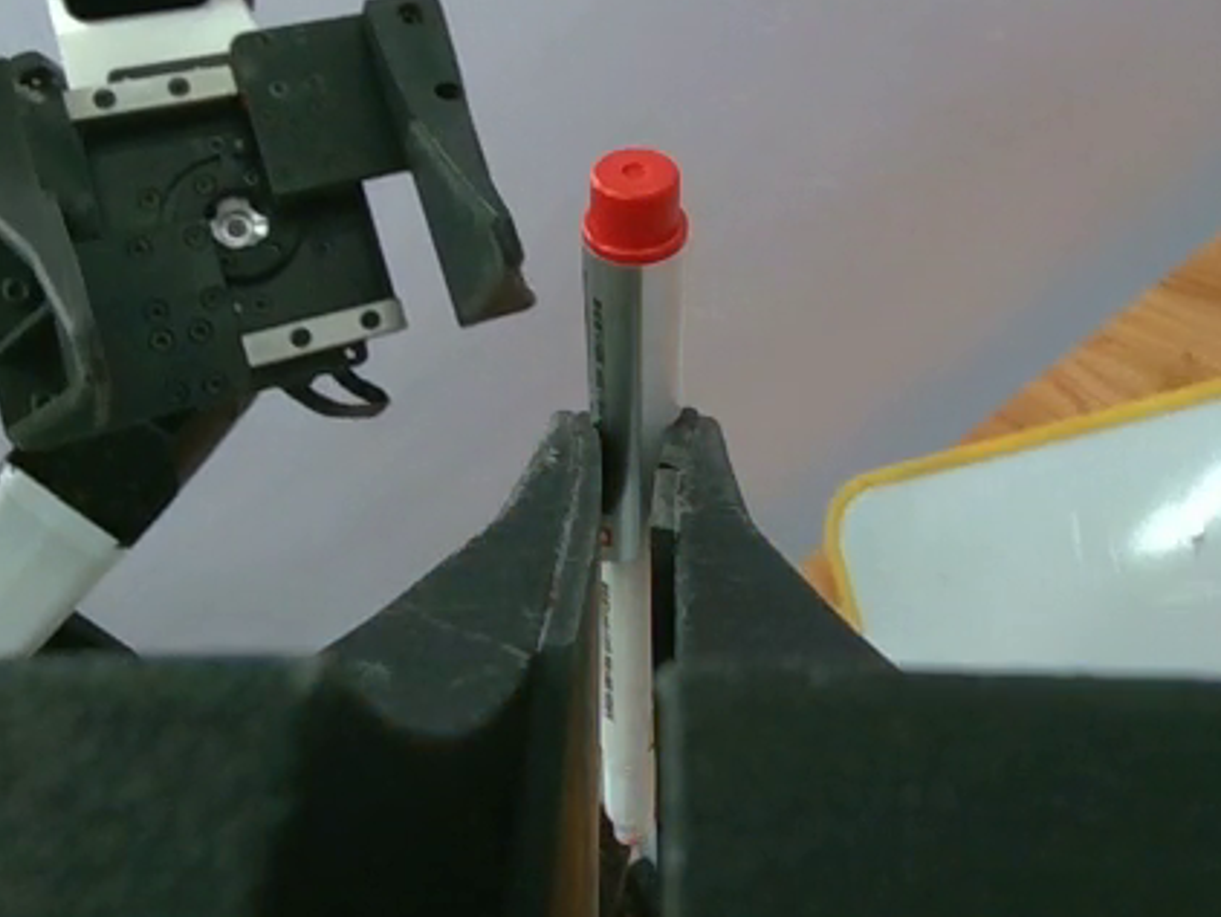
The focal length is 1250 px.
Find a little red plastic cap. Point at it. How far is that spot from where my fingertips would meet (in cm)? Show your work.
Where the fingertips would meet: pixel (645, 445), depth ≈ 14.9 cm
Little red plastic cap: pixel (632, 186), depth ≈ 12.0 cm
Forward = object depth − fingertip depth = 12.0 − 14.9 = -2.9 cm
Right of the fingertips ≈ 0.0 cm
Down from the fingertips ≈ -2.9 cm
Total distance = √(forward² + right² + down²) = √((-2.9)² + 0.0² + (-2.9)²) = 4.1 cm
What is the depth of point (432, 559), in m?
0.882
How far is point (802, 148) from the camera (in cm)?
88.7
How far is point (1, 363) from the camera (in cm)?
30.5
